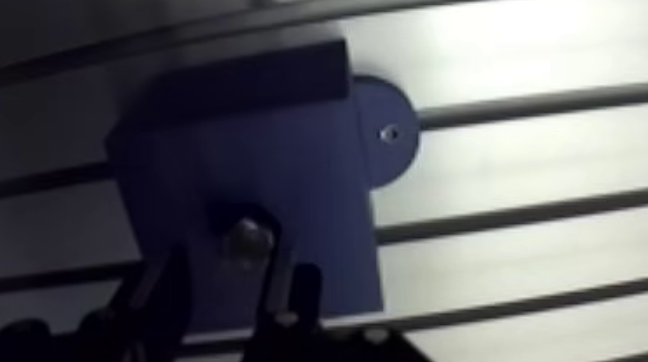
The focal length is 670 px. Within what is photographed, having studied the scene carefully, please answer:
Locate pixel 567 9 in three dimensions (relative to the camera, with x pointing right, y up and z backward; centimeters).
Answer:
(9.3, 6.7, -24.0)

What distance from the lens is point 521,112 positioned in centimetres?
26.3

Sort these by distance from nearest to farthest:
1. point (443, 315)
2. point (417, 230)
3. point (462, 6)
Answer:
point (462, 6) < point (417, 230) < point (443, 315)

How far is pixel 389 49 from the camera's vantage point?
9.80 inches

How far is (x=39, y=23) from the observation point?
24.5 cm

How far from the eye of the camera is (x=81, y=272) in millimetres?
309

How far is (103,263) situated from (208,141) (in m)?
0.14

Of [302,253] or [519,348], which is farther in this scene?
[519,348]

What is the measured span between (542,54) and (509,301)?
12.3 cm

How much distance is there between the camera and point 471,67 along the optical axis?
251 mm

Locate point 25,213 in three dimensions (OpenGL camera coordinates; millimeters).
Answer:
(-137, -14, -283)

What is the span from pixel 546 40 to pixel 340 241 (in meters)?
0.12

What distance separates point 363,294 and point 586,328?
15.5 centimetres

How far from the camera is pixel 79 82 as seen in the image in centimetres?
25.7

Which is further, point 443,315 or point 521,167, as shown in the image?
point 443,315

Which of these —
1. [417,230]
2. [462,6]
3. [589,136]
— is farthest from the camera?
[417,230]

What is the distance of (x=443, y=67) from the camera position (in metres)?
0.25

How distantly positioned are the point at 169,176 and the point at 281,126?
0.122 feet

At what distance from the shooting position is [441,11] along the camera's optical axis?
9.52 inches

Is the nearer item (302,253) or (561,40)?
(302,253)

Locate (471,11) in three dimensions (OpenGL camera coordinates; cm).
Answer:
(5.5, 6.4, -24.2)

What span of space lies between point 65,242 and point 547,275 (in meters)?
0.22

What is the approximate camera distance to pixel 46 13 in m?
0.24
